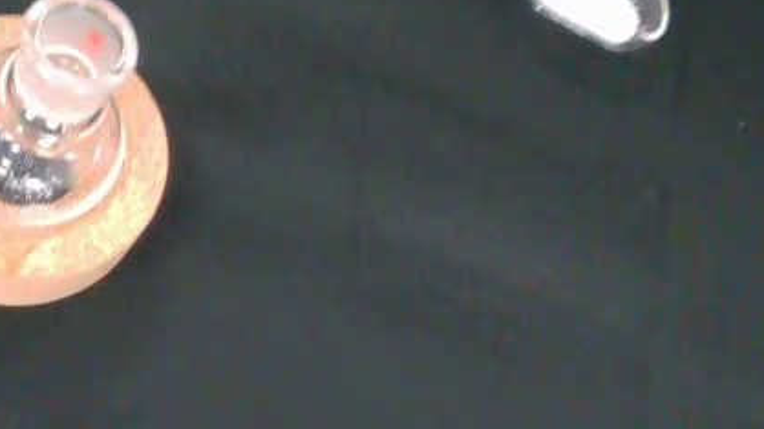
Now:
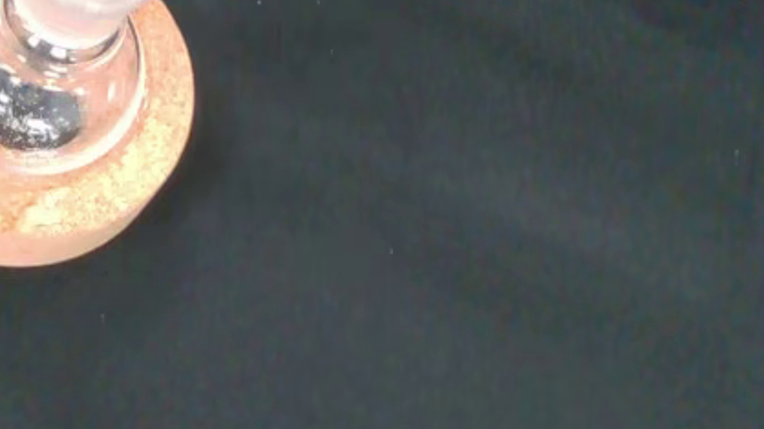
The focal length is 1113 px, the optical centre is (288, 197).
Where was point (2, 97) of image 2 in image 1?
[4, 161]
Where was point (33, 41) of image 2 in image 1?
[30, 115]
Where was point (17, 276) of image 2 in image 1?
[19, 313]
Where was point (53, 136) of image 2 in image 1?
[48, 193]
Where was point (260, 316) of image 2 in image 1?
[230, 345]
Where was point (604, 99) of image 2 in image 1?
[531, 150]
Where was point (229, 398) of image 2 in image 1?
[204, 417]
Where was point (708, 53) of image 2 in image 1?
[623, 108]
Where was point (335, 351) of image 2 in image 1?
[297, 375]
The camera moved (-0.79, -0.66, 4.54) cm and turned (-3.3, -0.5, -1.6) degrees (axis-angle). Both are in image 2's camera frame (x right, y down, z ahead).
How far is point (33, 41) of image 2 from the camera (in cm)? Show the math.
Same point in image 1: (30, 115)
Lens distortion: small
With the camera's turn undone = (30, 115) rotated by (3.3, 0.5, 1.6) degrees = (42, 43)
Shift in x = 42 - 33 = 9 px, too small to triangulate
Depth by eye ≈ 22.8 cm
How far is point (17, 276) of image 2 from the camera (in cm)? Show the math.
Same point in image 1: (19, 313)
Lens distortion: small
With the camera's turn undone = (19, 313) rotated by (3.3, 0.5, 1.6) degrees = (28, 241)
Shift in y = 241 - 276 = -35 px
Pixels from centre = 241 - 197 = 44 px
Depth = (focal length * move down - pixels from centre * move ahead) / shift = (1113 * (-0.66) - 44 * 4.54) / (-35) = (-734.58 - 199.76) / (-35) = -934.34 / (-35) = 26.7 cm
